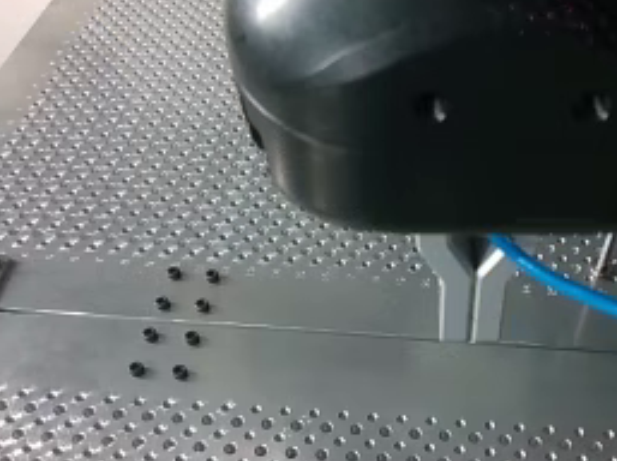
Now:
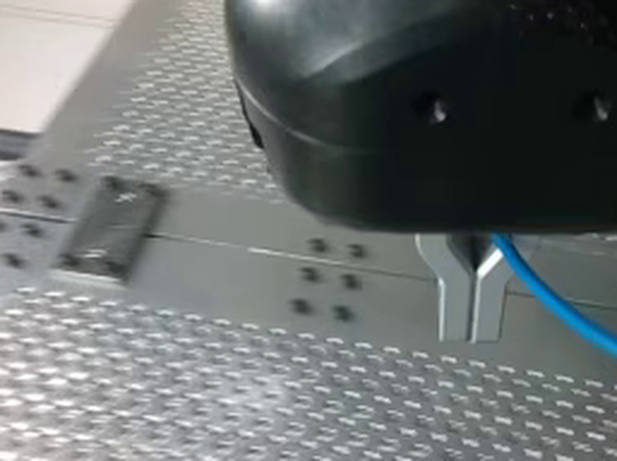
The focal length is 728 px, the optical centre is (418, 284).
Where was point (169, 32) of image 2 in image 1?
[35, 97]
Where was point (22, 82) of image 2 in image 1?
out of view
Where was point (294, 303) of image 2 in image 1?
[135, 366]
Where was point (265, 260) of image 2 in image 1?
[110, 324]
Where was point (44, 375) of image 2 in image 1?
out of view
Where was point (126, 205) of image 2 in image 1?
out of view
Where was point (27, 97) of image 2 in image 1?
out of view
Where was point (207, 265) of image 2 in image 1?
[50, 334]
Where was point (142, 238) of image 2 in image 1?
out of view
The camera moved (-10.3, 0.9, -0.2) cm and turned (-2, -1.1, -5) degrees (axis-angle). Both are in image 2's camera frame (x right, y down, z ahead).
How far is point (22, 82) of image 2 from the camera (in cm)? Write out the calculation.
Match in image 1: out of view, so can't triangulate
Depth by eye ≈ 173.2 cm
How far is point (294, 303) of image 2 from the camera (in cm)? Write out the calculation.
Match in image 1: (135, 366)
Lens distortion: small
Corrected for the turn = (135, 366) rotated by (2, 1.1, 5) degrees = (147, 316)
Shift in x = 147 - 294 = -147 px
Pixels from centre = 147 - 418 = -271 px
Depth = (focal length · move right - pixels from centre · move ahead) / shift = (728 · (-10.3) - (-271) · (-0.2)) / (-147) = (-7498.4 - 54.2) / (-147) = -7552.6 / (-147) = 51.4 cm
